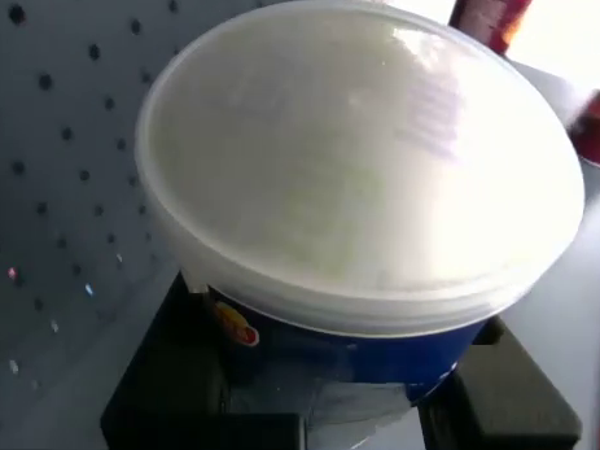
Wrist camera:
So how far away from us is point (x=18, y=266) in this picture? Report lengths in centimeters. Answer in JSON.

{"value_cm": 19.7}

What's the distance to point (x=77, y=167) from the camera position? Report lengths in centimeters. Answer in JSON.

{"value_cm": 20.3}

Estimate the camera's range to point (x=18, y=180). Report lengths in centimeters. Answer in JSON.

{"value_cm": 18.0}

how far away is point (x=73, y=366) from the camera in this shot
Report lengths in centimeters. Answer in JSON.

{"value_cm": 25.6}

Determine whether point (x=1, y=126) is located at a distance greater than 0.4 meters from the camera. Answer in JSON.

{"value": false}

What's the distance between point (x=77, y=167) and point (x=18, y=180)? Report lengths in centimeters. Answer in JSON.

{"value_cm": 2.8}

